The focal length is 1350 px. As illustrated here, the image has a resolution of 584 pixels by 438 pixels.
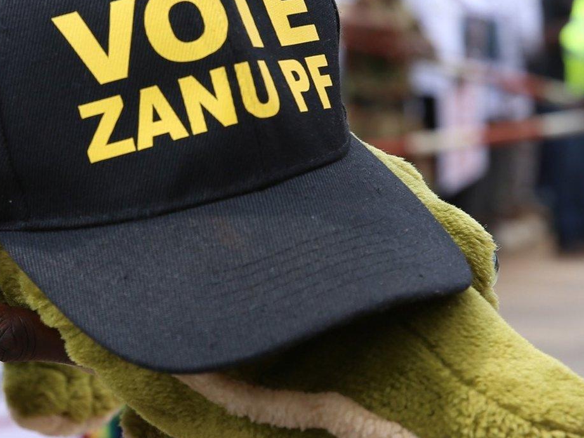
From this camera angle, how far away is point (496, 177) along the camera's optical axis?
10.5 m

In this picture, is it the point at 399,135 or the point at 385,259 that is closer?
the point at 385,259

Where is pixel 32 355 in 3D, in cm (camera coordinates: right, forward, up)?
(-23, 120, -12)

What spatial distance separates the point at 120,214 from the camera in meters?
1.13

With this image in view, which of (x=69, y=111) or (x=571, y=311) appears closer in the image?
(x=69, y=111)

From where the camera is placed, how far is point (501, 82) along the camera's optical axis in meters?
9.81

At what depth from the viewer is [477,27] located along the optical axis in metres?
9.79

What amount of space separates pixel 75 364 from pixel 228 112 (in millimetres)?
257

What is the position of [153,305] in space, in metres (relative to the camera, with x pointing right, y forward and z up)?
(-0.11, 1.10, -0.07)

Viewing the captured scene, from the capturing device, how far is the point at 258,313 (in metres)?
1.09

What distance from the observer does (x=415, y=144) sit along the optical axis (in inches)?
325

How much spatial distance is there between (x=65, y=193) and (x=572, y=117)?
10.0 m

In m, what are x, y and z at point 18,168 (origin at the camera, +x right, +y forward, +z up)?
(-0.23, 1.13, 0.04)

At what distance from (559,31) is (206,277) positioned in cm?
1065

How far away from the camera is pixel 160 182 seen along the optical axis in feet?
3.72

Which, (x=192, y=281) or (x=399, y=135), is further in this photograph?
(x=399, y=135)

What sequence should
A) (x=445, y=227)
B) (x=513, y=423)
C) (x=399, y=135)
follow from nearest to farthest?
(x=513, y=423), (x=445, y=227), (x=399, y=135)

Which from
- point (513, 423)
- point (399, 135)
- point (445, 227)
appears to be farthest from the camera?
point (399, 135)

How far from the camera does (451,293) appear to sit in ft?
3.73

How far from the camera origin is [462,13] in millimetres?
9563

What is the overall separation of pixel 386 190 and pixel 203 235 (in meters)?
0.20

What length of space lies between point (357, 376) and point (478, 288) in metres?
0.17

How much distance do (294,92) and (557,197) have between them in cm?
985
